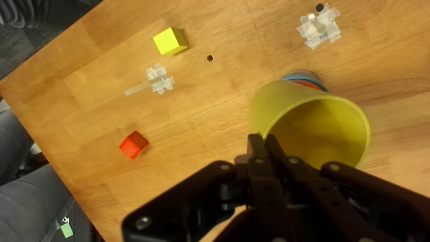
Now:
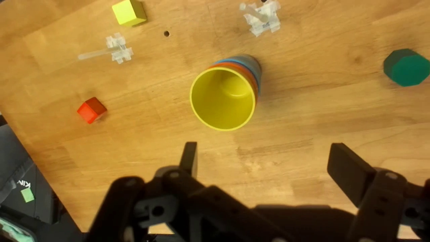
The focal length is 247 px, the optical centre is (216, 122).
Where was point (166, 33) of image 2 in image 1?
[210, 57]
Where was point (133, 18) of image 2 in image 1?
[176, 46]
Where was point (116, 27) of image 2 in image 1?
[156, 58]
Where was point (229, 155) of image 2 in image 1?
hidden
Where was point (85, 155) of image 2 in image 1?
[128, 191]
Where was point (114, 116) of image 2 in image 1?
[156, 149]
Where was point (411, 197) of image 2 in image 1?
on the gripper
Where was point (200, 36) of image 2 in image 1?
[247, 57]
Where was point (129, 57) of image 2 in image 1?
[170, 87]
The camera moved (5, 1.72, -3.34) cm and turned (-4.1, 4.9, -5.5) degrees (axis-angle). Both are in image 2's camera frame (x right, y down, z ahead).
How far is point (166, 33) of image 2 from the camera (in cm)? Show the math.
Match in image 1: (210, 57)
Lens distortion: small
With the camera's turn undone = (210, 57) rotated by (4.1, -4.9, 5.5) degrees = (196, 36)
Shift in x = 196 − 166 = 30 px
Pixels from centre = 196 − 216 = -20 px
Depth = (focal length × move right − pixels from centre × move ahead) / shift = (247 × 5 − (-20) × (-3.34)) / 30 = (1235 − 66.8) / 30 = 1168.2 / 30 = 38.9 cm
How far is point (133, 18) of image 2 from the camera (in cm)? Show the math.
Match in image 1: (176, 46)
Lens distortion: small
With the camera's turn undone = (176, 46) rotated by (4.1, -4.9, 5.5) degrees = (161, 20)
Shift in x = 161 − 133 = 28 px
Pixels from centre = 161 − 216 = -55 px
Depth = (focal length × move right − pixels from centre × move ahead) / shift = (247 × 5 − (-55) × (-3.34)) / 28 = (1235 − 183.7) / 28 = 1051.3 / 28 = 37.5 cm
